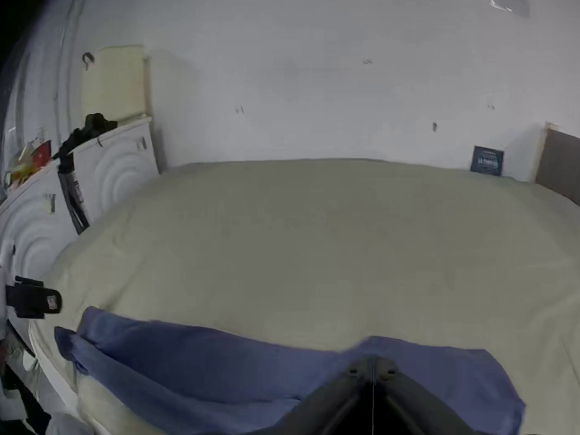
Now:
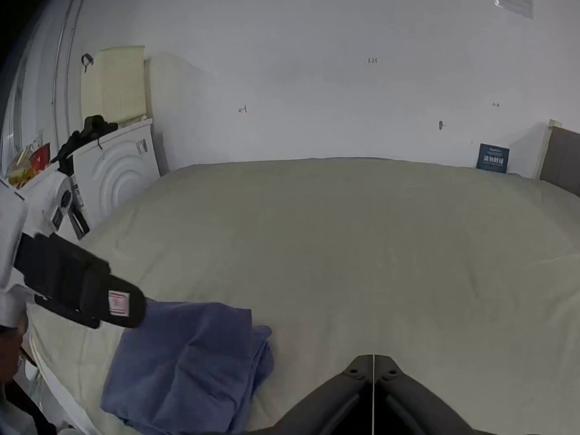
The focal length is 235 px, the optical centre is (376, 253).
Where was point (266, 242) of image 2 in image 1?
[254, 242]
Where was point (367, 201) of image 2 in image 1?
[355, 203]
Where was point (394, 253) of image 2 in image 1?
[376, 256]
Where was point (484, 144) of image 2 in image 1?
[478, 147]
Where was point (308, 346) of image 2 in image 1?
[285, 343]
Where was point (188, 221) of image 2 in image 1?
[182, 220]
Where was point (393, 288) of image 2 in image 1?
[371, 290]
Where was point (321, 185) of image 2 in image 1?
[312, 186]
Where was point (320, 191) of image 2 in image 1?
[310, 192]
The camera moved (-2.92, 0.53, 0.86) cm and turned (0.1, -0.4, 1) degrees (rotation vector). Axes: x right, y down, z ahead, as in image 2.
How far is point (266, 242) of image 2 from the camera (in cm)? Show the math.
In image 1: (254, 242)
Lens distortion: too large to triangulate
Estimated depth ≈ 41.7 cm
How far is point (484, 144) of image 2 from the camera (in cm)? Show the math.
In image 1: (478, 147)
Lens distortion: too large to triangulate
Estimated depth ≈ 103.0 cm
